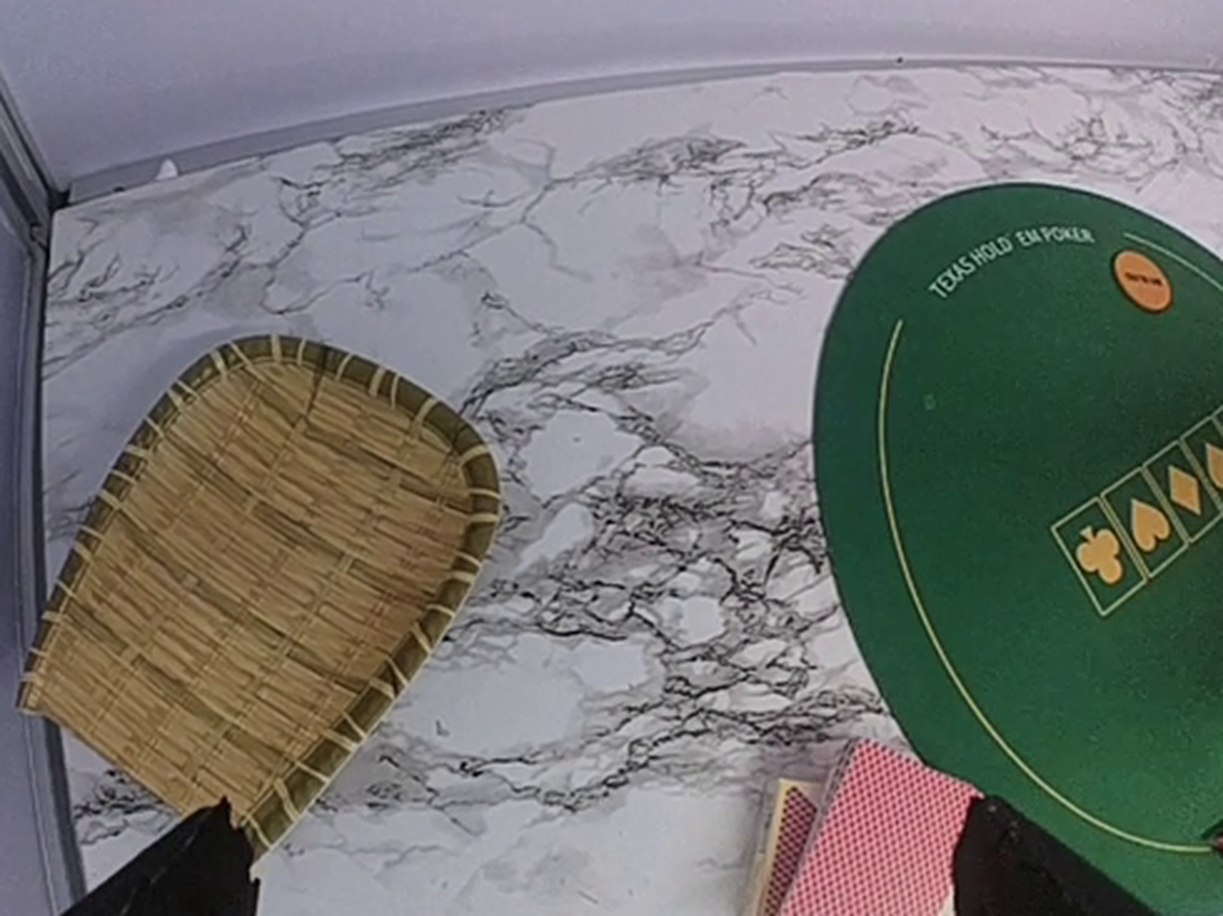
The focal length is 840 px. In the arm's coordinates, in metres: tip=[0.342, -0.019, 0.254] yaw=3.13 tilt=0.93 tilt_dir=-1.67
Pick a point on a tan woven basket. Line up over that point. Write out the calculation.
Tan woven basket: at (280, 547)
Going straight down, the gripper lands at: (536, 853)
Offset right in the image ≈ -0.115 m
Offset up in the image ≈ 0.126 m
Image right, in the arm's axes = (cos(yaw), sin(yaw)) = (cos(3.13), sin(3.13)) = (-1.000, 0.012)
Image up, in the arm's axes = (-sin(yaw), cos(yaw)) = (-0.012, -1.000)
Move = offset right × image right + offset up × image up = -0.115 × (-1.000, 0.012) + 0.126 × (-0.012, -1.000) = (0.113, -0.127) m
New position = tip + move = (0.342, -0.019) + (0.113, -0.127) = (0.455, -0.146) m
Length of the move = √(0.113² + (-0.127)²) = 0.170 m
Lined up before moving (within 0.02 m)? 0.170 ≥ 0.02, so no
